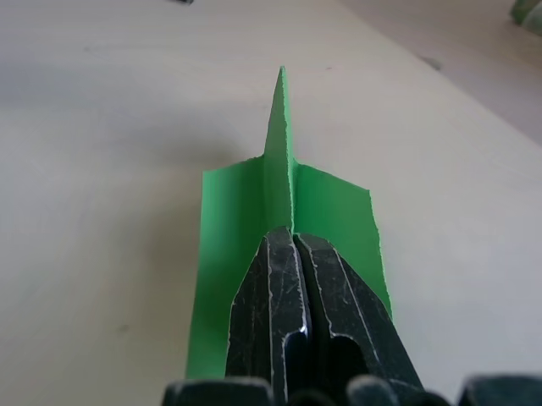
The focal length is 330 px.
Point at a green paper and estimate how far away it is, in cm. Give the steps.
Pixel: (266, 192)
Edges: (200, 231), (370, 202)
Size in the image = sqrt((370 - 200)^2 + (231 - 202)^2) = 172 px
Physical size: about 7.1 cm
Depth = focal length * physical size / size in the image = 330 * 7.1 / 172 = 13.6 cm
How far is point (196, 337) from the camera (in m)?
0.114
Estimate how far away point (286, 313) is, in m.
0.060
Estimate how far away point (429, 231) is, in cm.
15.7
